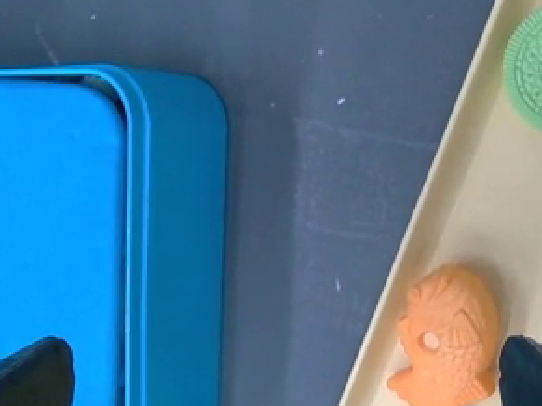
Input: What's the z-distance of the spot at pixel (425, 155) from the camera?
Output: around 10.6 in
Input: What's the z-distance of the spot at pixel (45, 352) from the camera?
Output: around 5.2 in
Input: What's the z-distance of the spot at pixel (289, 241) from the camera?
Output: around 11.8 in
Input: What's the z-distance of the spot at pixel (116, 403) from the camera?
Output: around 10.9 in
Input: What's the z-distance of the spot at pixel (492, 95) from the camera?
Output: around 9.9 in
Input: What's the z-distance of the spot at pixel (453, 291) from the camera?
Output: around 9.7 in
